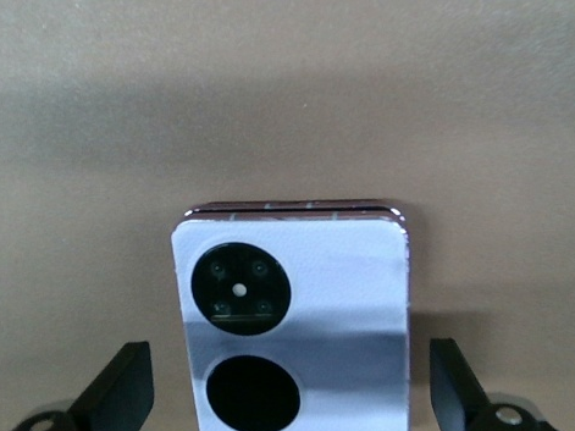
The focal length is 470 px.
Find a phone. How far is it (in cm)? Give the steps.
Location: (293, 287)
Edge pixels: (184, 325), (407, 325)
Size in the image = 407 - 184 = 223 px
Physical size ≈ 6.8 cm
Distance = focal length * physical size / size in the image = 470 * 6.8 / 223 = 14.3 cm
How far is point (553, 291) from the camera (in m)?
0.15
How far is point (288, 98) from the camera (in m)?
0.14
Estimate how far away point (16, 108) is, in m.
0.15
